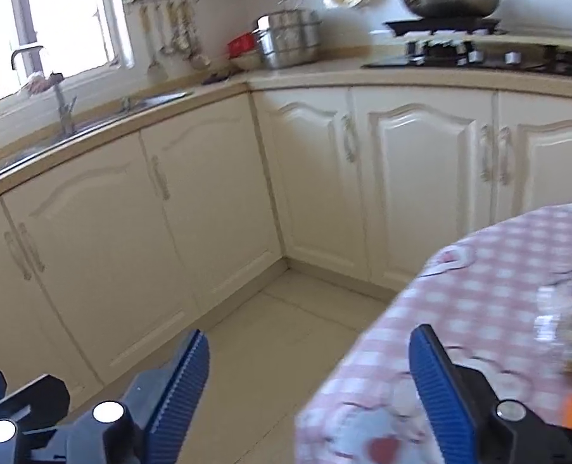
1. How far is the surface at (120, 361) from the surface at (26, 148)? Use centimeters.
Close to 87.4 cm.
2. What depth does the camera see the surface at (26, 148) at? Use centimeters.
About 123.1 cm.
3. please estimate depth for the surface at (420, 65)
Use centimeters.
Depth: 90.2 cm.
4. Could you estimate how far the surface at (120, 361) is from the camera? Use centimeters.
Estimated at 111.0 cm.
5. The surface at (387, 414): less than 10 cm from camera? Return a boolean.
False
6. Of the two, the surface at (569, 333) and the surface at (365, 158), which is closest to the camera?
Looks like the surface at (569, 333).
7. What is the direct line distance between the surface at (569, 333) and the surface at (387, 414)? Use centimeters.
Approximately 13.1 cm.
